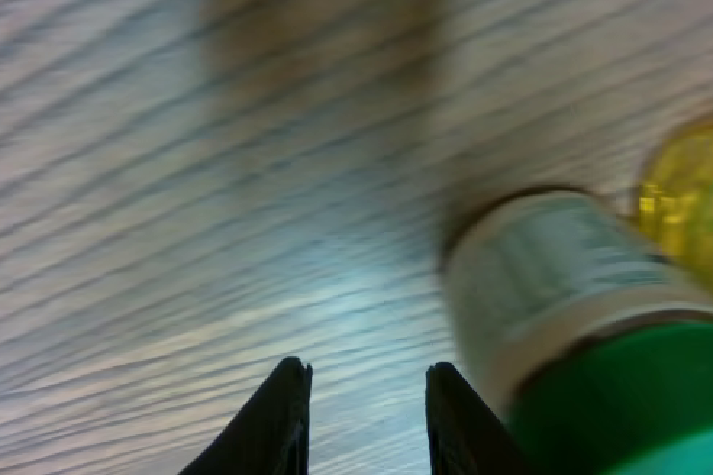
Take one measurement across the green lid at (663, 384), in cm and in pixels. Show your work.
True size ≈ 2.1 cm
Edge pixels: (651, 327), (676, 440)
Apparent size = √((676 - 651)² + (440 - 327)²) = 116 px
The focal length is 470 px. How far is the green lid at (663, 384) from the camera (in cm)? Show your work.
Distance from the camera = focal length · true size / apparent size = 470 · 2.1 / 116 = 8.5 cm
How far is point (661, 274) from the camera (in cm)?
10.6
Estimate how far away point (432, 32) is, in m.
0.121
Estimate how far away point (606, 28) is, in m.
0.125
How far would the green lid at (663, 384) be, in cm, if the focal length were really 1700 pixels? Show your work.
Distance from the camera = focal length · true size / apparent size = 1700 · 2.1 / 116 = 30.8 cm
